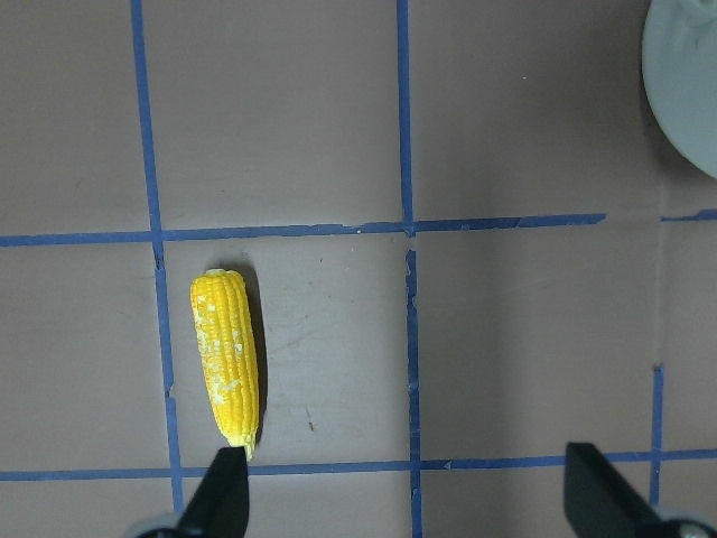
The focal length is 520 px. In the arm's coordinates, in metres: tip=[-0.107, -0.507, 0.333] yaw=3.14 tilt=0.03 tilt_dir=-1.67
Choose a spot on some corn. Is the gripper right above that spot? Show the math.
Corn: pixel (220, 305)
Where the gripper would land: (376, 302)
Offset right in the image ≈ -0.138 m
Offset up in the image ≈ 0.007 m
Image right, in the arm's axes = (cos(yaw), sin(yaw)) = (cos(3.14), sin(3.14)) = (-1.000, 0.002)
Image up, in the arm's axes = (-sin(yaw), cos(yaw)) = (-0.002, -1.000)
Move = offset right × image right + offset up × image up = -0.138 × (-1.000, 0.002) + 0.007 × (-0.002, -1.000) = (0.138, -0.007) m
Target = tip + move = (-0.107, -0.507) + (0.138, -0.007) = (0.031, -0.514) m
Distance to move = √(0.138² + (-0.007)²) = 0.138 m
Lined up (within 0.02 m)? 0.138 ≥ 0.02, so no
